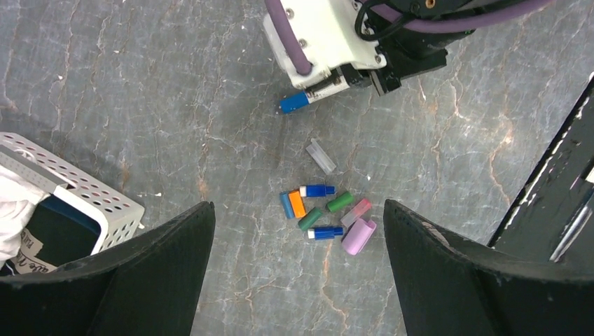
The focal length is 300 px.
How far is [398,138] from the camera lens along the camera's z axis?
34.8cm

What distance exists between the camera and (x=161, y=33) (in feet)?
1.159

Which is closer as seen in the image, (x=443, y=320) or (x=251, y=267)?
(x=443, y=320)

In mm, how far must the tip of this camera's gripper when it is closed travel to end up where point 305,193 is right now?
201

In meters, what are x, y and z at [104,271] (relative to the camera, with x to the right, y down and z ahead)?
(-0.045, 0.023, 0.069)

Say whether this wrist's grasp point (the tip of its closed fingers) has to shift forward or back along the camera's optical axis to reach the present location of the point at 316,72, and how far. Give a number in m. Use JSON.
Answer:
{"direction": "forward", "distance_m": 0.027}

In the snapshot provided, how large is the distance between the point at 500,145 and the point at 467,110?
0.183 ft

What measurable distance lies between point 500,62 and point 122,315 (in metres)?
0.401

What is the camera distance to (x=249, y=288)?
37.8 centimetres

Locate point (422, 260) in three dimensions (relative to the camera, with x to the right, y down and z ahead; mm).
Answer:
(40, 31, 100)

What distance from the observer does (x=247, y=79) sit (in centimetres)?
35.2

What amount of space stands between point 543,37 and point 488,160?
14.4cm

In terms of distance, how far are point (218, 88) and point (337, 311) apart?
306 millimetres

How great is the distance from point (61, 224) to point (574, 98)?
56.7 cm

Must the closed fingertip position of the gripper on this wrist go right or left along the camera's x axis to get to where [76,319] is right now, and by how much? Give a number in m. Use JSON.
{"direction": "left", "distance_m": 0.042}

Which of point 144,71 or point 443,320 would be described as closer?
point 443,320

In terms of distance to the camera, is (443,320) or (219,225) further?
(219,225)

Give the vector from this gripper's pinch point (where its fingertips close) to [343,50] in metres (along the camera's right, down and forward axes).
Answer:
(0.026, -0.086, 0.023)

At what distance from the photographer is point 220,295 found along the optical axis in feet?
1.253

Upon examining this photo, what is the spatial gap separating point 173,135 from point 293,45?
0.250 meters

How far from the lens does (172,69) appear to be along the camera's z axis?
1.170ft

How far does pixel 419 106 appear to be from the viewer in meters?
0.343

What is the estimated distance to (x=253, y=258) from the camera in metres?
0.374

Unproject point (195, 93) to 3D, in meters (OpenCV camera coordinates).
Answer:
(-0.126, -0.089, 0.358)

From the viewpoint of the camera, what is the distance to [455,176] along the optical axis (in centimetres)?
34.8
